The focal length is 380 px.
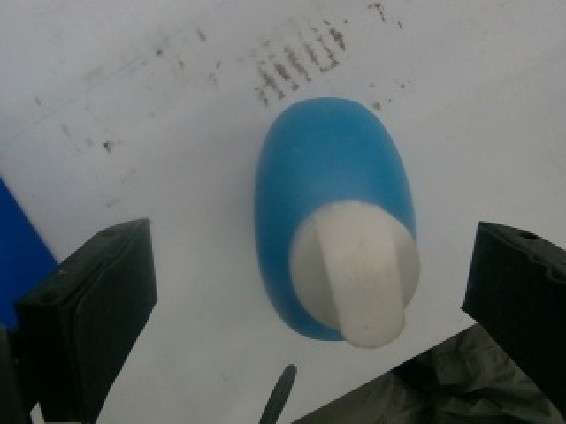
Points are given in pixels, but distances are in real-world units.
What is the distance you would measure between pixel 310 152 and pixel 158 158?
18.2 centimetres

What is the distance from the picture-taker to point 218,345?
29.4 cm

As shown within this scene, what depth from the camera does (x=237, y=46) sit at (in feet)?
0.87

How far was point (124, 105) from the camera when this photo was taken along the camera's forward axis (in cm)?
26.7

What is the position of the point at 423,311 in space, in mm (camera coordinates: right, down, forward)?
(108, 77, 299)

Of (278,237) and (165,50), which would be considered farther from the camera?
(165,50)

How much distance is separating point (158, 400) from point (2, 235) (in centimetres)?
16.8

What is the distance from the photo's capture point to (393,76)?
27.3cm

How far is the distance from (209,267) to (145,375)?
101 mm

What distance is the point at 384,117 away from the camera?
277 mm

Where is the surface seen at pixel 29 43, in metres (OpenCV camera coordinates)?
(-0.177, -0.118, 0.258)

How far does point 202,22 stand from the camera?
0.26 m

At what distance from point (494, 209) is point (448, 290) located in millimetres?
70

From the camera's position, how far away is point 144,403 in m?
0.30

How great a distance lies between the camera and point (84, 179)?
0.893ft

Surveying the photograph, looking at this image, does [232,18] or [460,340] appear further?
[460,340]

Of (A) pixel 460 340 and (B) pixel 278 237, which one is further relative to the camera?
(A) pixel 460 340
